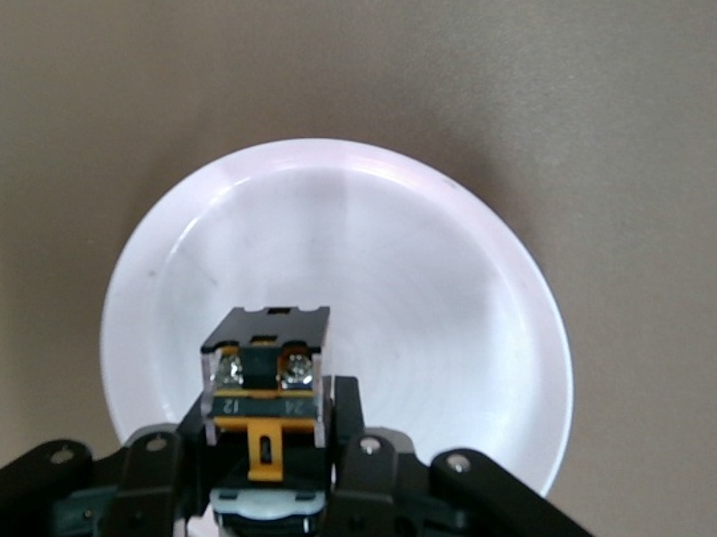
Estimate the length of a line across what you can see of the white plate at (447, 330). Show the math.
Physical size ≈ 17.4 cm
Edge pixels: (113, 275), (564, 332)
Size in pixels = √((564 - 113)² + (332 - 275)²) = 455 px
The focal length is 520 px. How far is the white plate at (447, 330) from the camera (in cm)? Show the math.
Depth = focal length × physical size / size in pixels = 520 × 17.4 / 455 = 19.9 cm
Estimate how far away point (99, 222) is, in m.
0.229
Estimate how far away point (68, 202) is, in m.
0.231
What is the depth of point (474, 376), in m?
0.193
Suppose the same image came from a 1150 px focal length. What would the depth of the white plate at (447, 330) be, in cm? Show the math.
Depth = focal length × physical size / size in pixels = 1150 × 17.4 / 455 = 44.0 cm
